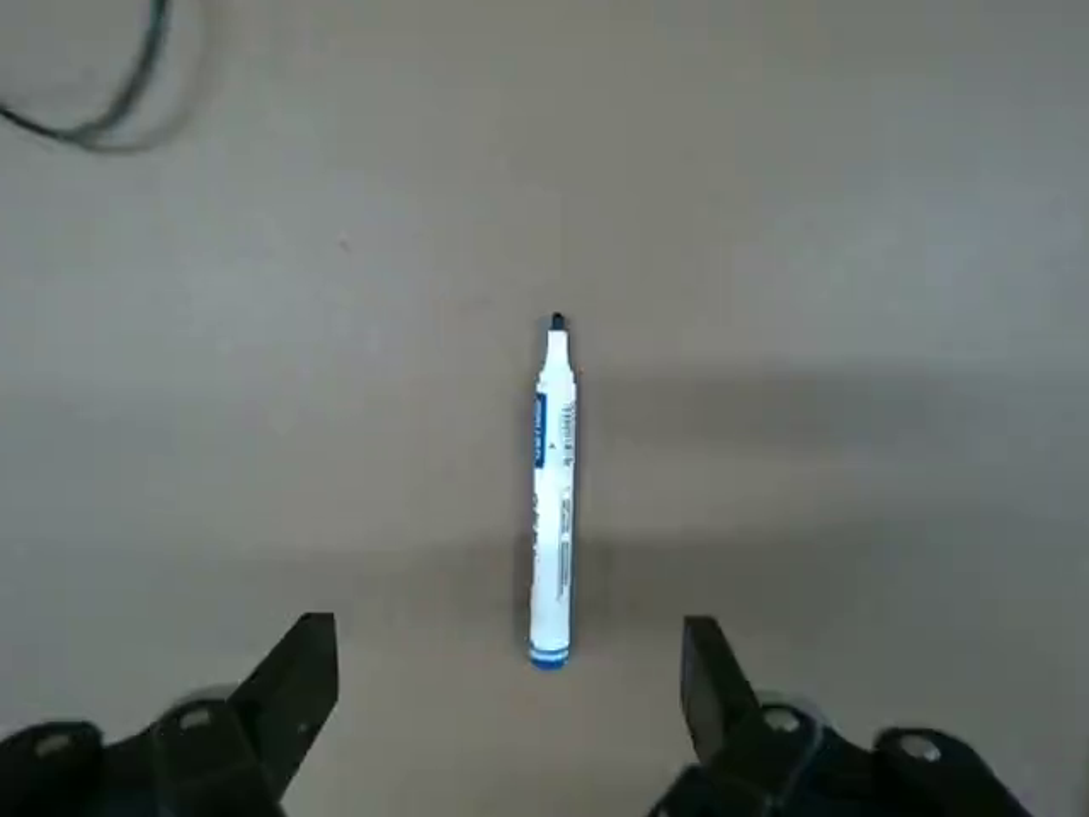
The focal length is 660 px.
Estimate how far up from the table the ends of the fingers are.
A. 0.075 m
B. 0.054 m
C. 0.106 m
C.
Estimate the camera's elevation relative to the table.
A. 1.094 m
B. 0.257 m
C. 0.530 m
B.
